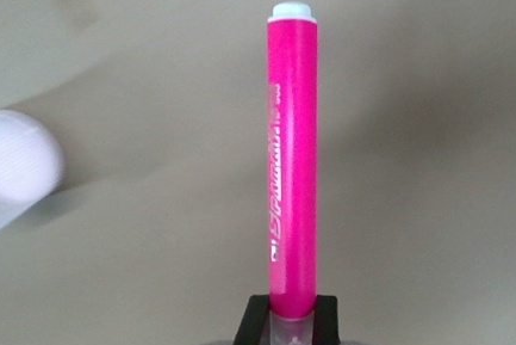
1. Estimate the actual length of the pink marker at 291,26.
96 millimeters.
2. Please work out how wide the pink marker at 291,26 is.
14 millimeters.
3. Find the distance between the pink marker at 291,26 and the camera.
129 millimeters.
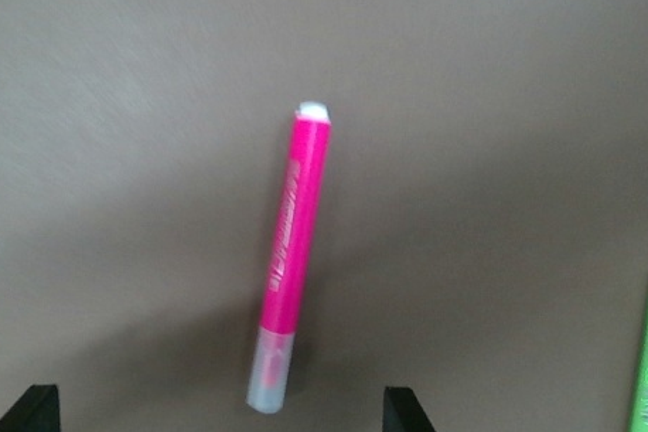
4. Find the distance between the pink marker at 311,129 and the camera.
223 millimeters.
